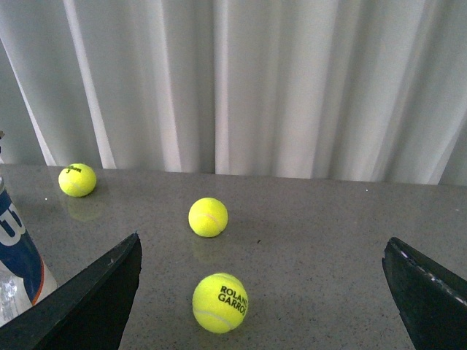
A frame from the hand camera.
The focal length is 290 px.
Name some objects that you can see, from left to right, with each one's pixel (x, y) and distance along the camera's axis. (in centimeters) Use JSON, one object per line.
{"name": "yellow tennis ball", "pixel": [76, 179], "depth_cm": 57.9}
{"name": "yellow tennis ball", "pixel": [207, 217], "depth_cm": 48.3}
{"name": "yellow tennis ball", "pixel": [220, 304], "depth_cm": 32.9}

